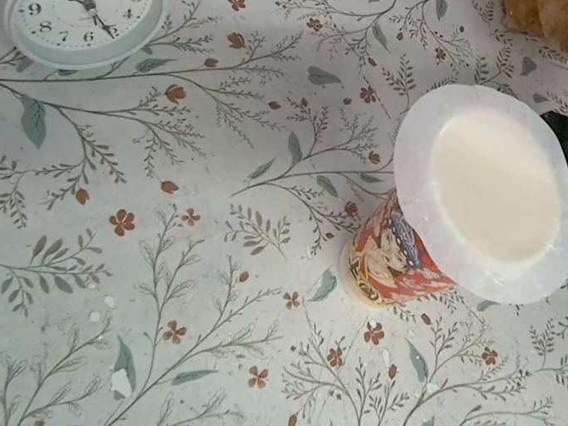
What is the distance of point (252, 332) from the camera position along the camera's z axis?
407 millimetres

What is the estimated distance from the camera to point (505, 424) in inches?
16.92

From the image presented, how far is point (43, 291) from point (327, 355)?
0.186 m

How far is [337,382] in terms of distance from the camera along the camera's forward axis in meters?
0.410

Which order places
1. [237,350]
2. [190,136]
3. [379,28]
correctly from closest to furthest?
[237,350] → [190,136] → [379,28]

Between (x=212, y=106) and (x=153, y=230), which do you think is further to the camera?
(x=212, y=106)

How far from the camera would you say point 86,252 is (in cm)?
39.7

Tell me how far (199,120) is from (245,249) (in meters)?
0.101

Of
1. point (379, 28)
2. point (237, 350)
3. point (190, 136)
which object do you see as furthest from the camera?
point (379, 28)

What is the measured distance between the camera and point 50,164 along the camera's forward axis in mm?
409

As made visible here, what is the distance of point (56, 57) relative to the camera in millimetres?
403

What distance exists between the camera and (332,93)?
0.485m

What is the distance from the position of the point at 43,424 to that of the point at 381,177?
0.277 metres

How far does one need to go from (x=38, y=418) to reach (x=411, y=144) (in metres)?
0.257

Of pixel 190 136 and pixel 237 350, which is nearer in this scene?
pixel 237 350

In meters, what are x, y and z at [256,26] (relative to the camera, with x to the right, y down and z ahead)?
(-0.023, -0.154, 0.486)

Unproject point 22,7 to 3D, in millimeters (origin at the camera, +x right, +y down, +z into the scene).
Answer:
(-155, -119, 361)

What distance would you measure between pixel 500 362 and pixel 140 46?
0.359m

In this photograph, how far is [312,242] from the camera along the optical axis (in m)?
0.438

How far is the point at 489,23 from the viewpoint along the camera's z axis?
567mm

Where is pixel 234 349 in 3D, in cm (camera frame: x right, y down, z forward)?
(-3.0, 8.3, 40.1)

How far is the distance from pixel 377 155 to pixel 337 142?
37mm
